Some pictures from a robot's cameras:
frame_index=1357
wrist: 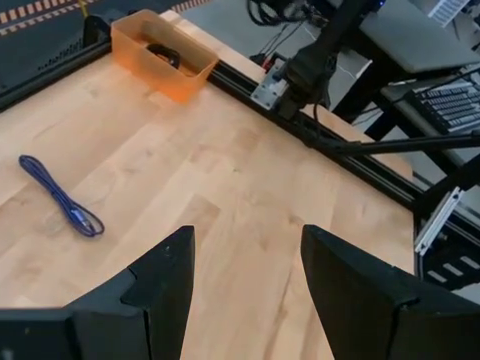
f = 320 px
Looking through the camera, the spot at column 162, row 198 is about 48 cm away.
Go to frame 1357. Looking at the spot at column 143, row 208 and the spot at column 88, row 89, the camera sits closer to the spot at column 143, row 208.
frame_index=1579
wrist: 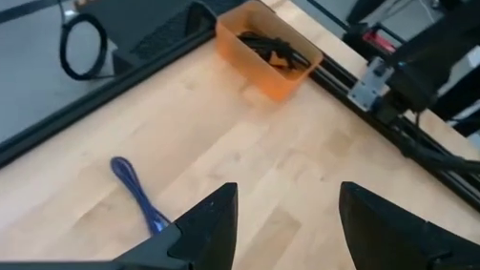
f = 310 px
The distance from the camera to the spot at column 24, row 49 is 146 cm.
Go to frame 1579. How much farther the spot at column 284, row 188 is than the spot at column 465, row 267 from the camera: 45 cm.
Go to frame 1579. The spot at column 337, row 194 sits 51 cm from the camera.
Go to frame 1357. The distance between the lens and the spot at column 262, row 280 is 47 cm.
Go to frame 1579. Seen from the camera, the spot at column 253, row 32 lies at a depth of 64 cm.
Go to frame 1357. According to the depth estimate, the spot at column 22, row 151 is 43 cm from the camera.
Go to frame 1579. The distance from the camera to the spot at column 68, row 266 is 4 cm.
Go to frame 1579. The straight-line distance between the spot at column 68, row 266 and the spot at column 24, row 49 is 176 cm.
